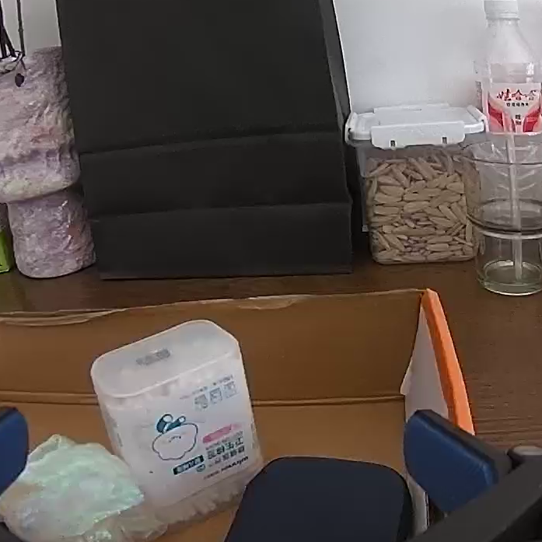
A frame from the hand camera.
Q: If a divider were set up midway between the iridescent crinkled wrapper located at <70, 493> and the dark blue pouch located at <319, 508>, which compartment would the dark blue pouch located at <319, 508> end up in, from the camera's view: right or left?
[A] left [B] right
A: B
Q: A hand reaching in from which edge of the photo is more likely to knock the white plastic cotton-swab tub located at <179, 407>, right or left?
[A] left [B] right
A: A
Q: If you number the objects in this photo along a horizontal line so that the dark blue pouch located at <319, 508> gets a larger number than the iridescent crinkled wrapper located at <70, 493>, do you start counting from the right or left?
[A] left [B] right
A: A
